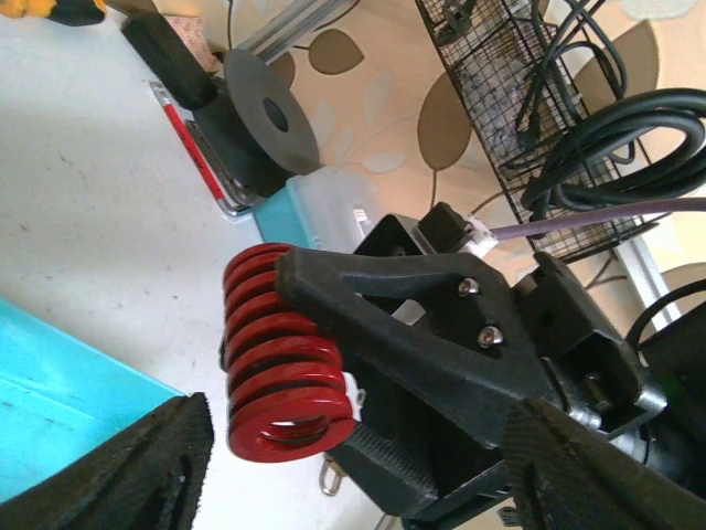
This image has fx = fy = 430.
1. Find: distance between gripper tips and the large spring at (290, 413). Report lengths in m.
0.017
